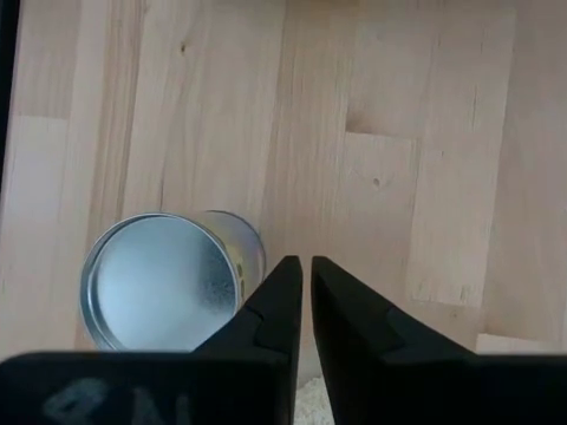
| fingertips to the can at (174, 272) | 7 centimeters |
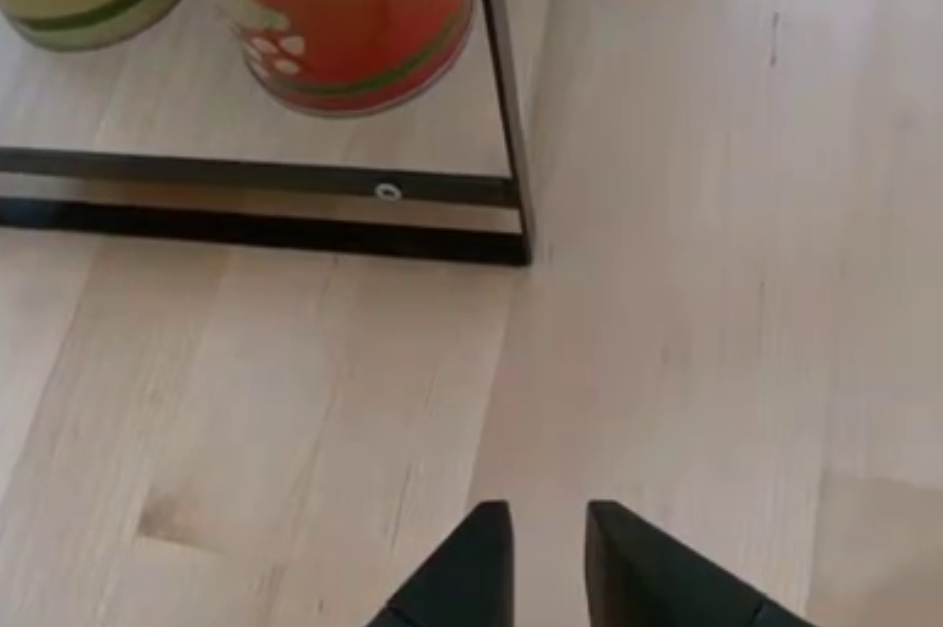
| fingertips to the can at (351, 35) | 14 centimeters |
